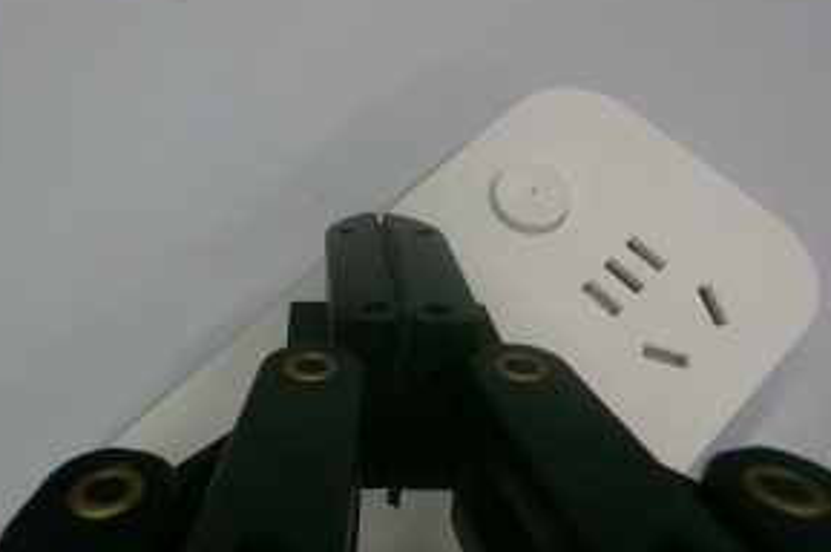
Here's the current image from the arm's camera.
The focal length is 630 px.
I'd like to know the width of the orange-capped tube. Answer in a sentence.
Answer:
I can't see the orange-capped tube here.
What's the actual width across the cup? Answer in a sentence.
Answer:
I can't see the cup here.
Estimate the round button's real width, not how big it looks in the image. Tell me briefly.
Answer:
1.5 centimetres wide.
